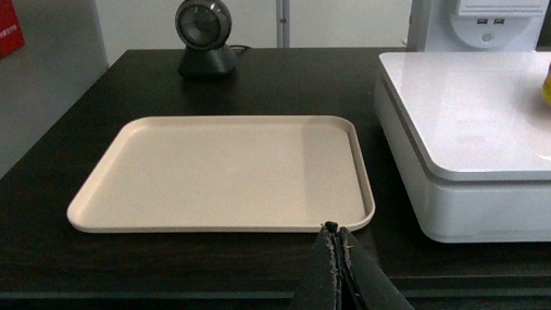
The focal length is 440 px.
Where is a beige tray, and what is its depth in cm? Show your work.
Location: (222, 172)
Opposite edges: (90, 174), (365, 173)
Size in pixels = √((365 − 90)² + (174 − 173)²) = 275 px
Physical size ≈ 30.2 cm
Distance from the camera = focal length × physical size / size in pixels = 440 × 30.2 / 275 = 48.3 cm
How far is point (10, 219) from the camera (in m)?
0.44
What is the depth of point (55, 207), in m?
0.46
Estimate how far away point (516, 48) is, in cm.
66.7
